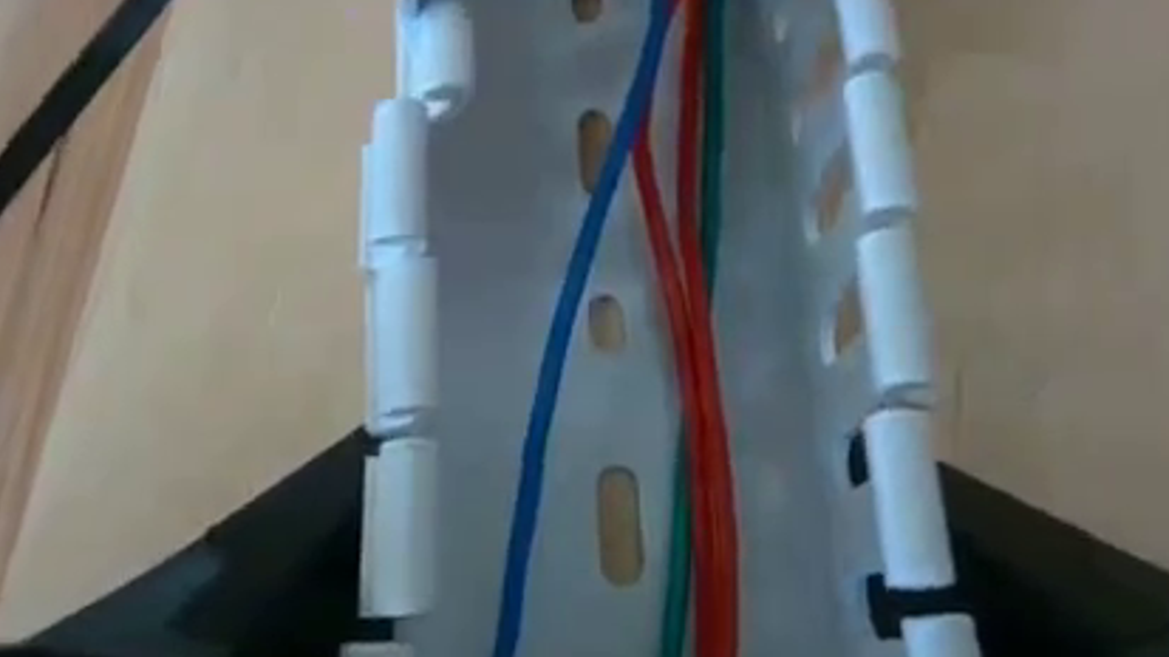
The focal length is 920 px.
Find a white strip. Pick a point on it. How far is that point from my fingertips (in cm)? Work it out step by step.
Where the fingertips would meet: at (619, 459), depth ≈ 11.0 cm
White strip: at (403, 465), depth ≈ 7.6 cm
Forward = object depth - fingertip depth = 7.6 - 11.0 = -3.4 cm
Right of the fingertips ≈ -2.1 cm
Down from the fingertips ≈ -0.5 cm
Straight-line distance = √(forward² + right² + down²) = √((-3.4)² + (-2.1)² + (-0.5)²) = 4.0 cm
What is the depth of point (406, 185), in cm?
8.2
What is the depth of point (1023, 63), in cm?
12.9
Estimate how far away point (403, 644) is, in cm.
7.4
